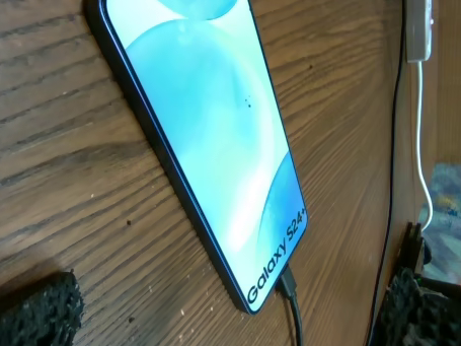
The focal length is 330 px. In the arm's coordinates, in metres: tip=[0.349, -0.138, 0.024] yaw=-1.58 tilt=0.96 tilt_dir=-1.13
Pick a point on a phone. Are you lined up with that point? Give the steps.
Phone: at (177, 38)
Going straight down, the gripper lands at: (147, 261)
Offset right in the image ≈ 0.007 m
Offset up in the image ≈ 0.079 m
Image right, in the arm's axes = (cos(yaw), sin(yaw)) = (cos(-1.58), sin(-1.58)) = (-0.009, -1.000)
Image up, in the arm's axes = (-sin(yaw), cos(yaw)) = (1.000, -0.009)
Move = offset right × image right + offset up × image up = 0.007 × (-0.009, -1.000) + 0.079 × (1.000, -0.009) = (0.079, -0.008) m
Target = tip + move = (0.349, -0.138) + (0.079, -0.008) = (0.428, -0.146) m
Length of the move = √(0.079² + (-0.008)²) = 0.079 m
Lined up (within 0.02 m)? 0.079 ≥ 0.02, so no
